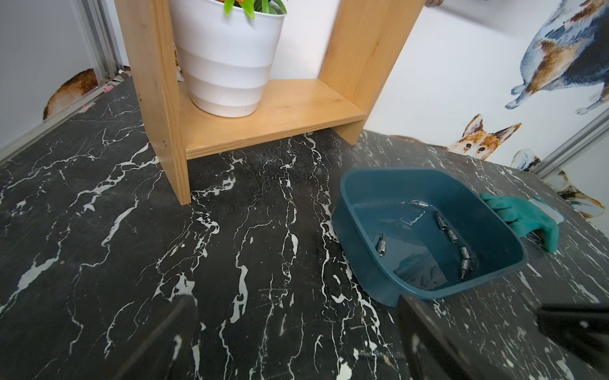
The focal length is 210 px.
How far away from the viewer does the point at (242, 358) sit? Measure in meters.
around 0.180 meters

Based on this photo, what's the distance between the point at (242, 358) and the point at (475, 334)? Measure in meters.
around 0.265 meters

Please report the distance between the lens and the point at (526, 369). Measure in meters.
around 0.237 meters

